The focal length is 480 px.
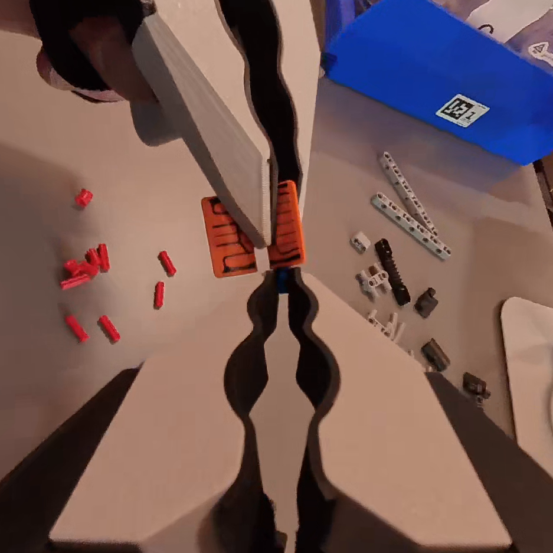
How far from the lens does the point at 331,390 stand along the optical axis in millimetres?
89

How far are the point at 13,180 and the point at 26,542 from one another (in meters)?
0.26

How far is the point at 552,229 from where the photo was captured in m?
0.54

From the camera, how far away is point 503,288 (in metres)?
0.45

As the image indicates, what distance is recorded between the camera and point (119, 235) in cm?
29.3

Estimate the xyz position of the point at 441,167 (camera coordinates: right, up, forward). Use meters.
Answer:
(0.162, 0.102, 0.476)

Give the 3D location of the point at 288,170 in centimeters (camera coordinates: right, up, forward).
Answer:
(0.4, 3.1, 14.9)

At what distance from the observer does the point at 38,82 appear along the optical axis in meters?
0.31

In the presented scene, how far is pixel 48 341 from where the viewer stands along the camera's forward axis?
25.0cm

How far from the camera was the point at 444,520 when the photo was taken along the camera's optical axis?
0.207 feet

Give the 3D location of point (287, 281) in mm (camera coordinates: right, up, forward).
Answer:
(3, -3, 136)

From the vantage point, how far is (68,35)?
149 millimetres

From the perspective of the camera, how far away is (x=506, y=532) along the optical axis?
2.42 inches
